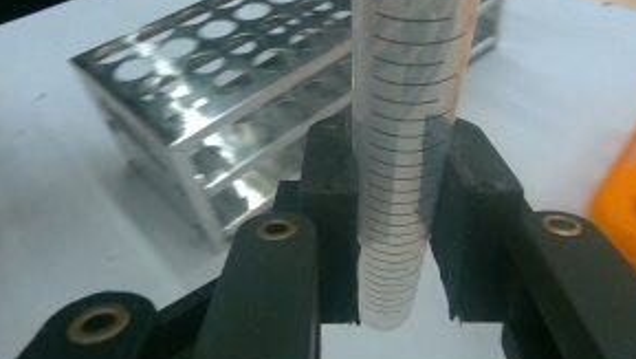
> How far is the spot at pixel x=128, y=142 from where the picture was taken? Report lengths in m. Reply in plain English.
The camera sees the spot at pixel x=128, y=142 at a depth of 0.253 m.
> Would you say the spot at pixel x=540, y=192 or the spot at pixel x=31, y=161 is farther from the camera? Reply in plain English.
Between the spot at pixel x=540, y=192 and the spot at pixel x=31, y=161, the object deeper in the scene is the spot at pixel x=31, y=161.
> Do you think the spot at pixel x=293, y=98 or the spot at pixel x=527, y=45 is closer to the camera? Reply in plain English.
Between the spot at pixel x=293, y=98 and the spot at pixel x=527, y=45, the one closer to the camera is the spot at pixel x=293, y=98.
> Estimate the camera's range to the spot at pixel x=146, y=252. Report lengths in m. Reply in plain English.
Measured from the camera, the spot at pixel x=146, y=252 is 0.250 m away.
> What's the camera depth reading for the spot at pixel x=69, y=298? Report lengths in m. Reply in plain English.
The distance between the camera and the spot at pixel x=69, y=298 comes out to 0.237 m.
> What is the true 3D distance from the spot at pixel x=31, y=161 to the spot at pixel x=146, y=252? Report lengths in m. Reply in plain English.
The vector from the spot at pixel x=31, y=161 to the spot at pixel x=146, y=252 has a length of 0.122 m.
> Using depth, how far is the spot at pixel x=540, y=192 from the spot at pixel x=128, y=142? Report lengths in m. Reply in plain English.
The spot at pixel x=128, y=142 lies at a distance from the spot at pixel x=540, y=192 of about 0.214 m.
